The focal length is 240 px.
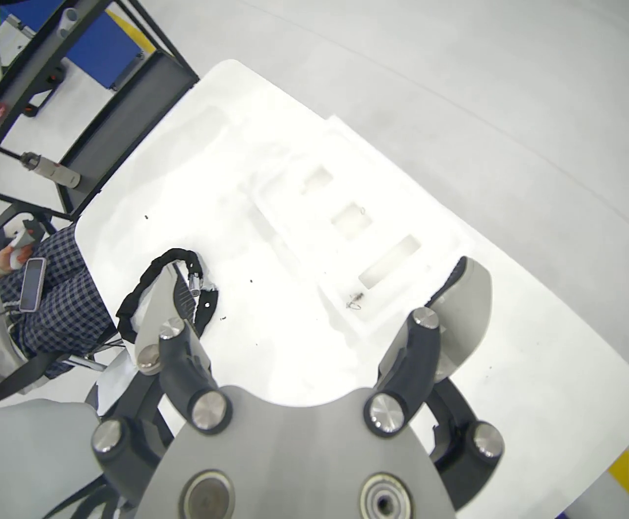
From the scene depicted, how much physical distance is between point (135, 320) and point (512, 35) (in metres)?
1.816

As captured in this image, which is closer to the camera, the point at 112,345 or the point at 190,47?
the point at 112,345

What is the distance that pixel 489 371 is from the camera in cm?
30.2

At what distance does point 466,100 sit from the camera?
3.176 feet

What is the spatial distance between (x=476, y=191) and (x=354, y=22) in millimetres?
1134

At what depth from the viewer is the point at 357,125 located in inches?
42.61

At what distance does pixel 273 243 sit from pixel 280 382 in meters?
0.231

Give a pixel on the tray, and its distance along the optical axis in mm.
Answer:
(393, 195), 347 mm

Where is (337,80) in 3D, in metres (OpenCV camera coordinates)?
(0.147, -0.860, 1.152)

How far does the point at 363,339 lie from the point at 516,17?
1.686 meters

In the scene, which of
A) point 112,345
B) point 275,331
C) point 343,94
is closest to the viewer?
point 275,331

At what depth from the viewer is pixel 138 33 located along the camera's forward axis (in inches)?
65.73

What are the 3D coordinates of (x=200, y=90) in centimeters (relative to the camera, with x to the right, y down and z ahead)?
(-25.5, -37.9, 53.6)

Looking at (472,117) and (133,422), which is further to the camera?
(472,117)

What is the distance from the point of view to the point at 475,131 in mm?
934

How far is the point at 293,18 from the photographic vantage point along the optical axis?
4.291 feet

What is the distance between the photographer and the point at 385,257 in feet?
1.110

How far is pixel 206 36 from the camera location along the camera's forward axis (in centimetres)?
146.8
